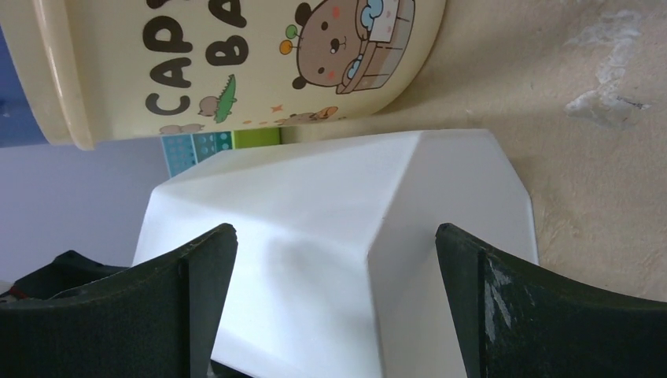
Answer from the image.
the large container at pixel (138, 68) sideways correction (mm; use signs: + is right) = -91
the large container at pixel (138, 68) forward offset from the gripper tips along the approach axis (mm) = 61
TCP to the base-up white container at pixel (337, 206) along tool axis (mm) = 12
